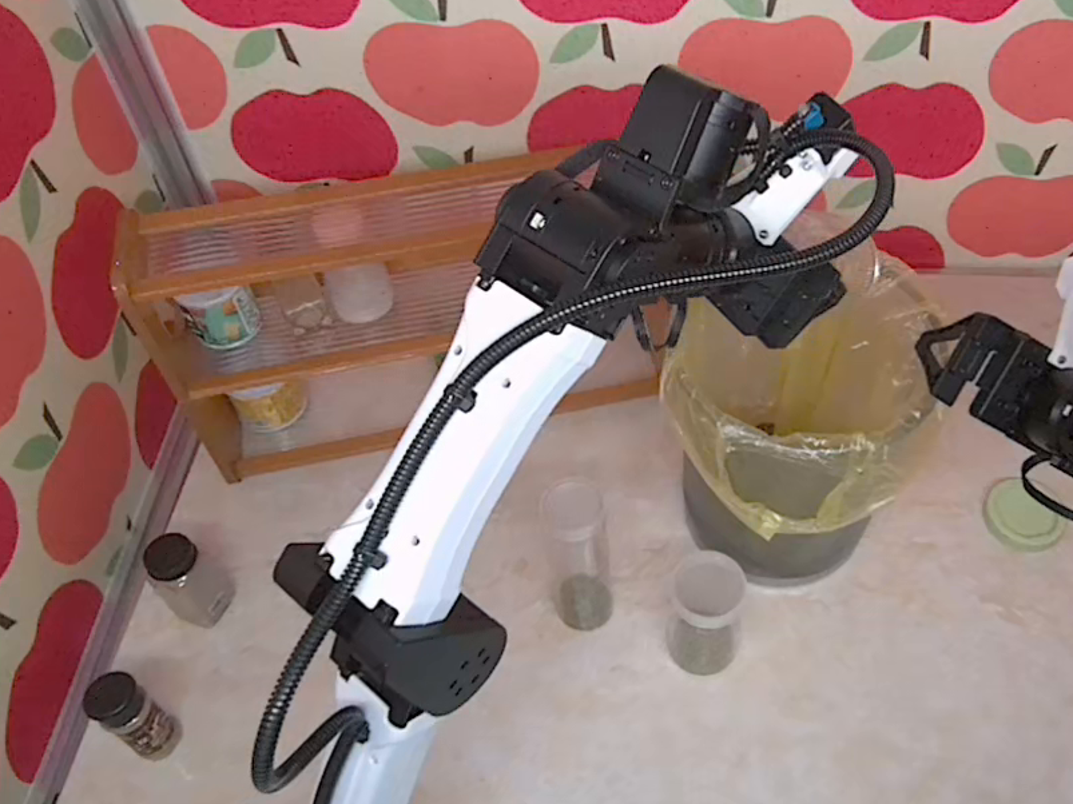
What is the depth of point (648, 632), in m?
0.930
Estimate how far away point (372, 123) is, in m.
1.101
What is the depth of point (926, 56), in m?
1.055
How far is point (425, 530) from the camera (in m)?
0.494
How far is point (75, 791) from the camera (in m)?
0.845
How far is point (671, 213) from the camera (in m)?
0.521
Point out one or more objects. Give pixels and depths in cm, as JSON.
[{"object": "white printed cup on shelf", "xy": [222, 319], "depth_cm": 93.0}, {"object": "white bottle on shelf", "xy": [358, 287], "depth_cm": 96.7}, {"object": "short clear jar with beans", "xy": [707, 615], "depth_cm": 82.7}, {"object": "yellow can on shelf", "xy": [269, 416], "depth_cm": 104.4}]
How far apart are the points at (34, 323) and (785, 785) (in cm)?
79.4
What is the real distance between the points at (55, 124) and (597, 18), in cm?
53.2
